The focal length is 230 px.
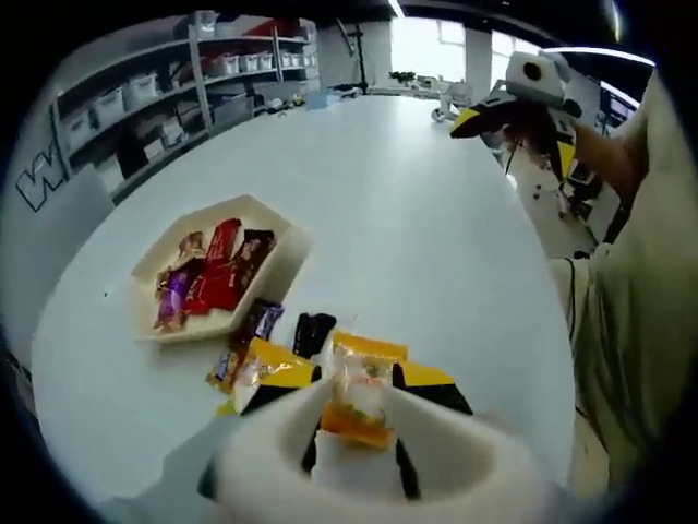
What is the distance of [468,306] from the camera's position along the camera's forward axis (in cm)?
17.5

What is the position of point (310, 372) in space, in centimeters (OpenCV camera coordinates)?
(-2.0, 4.9, 9.4)

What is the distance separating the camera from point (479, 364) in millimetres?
139

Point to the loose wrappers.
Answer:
[256, 343]

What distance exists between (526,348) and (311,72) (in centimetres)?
491.7

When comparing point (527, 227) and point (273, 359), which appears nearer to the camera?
point (273, 359)

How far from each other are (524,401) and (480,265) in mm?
136

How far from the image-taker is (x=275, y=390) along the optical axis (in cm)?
7.8

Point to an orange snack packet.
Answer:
(354, 395)

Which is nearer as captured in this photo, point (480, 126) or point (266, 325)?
point (266, 325)

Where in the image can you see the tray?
[273, 273]

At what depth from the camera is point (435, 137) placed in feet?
1.691

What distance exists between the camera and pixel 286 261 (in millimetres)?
224

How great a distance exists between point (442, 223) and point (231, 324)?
9.38 inches

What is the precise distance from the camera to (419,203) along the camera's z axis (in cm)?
28.4

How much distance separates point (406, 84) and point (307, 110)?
265.2 centimetres

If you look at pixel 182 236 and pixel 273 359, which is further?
pixel 182 236

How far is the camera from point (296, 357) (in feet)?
0.464

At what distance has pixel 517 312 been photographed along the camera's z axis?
163mm

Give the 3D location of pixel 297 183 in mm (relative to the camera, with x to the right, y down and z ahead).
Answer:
(-91, -127, 346)
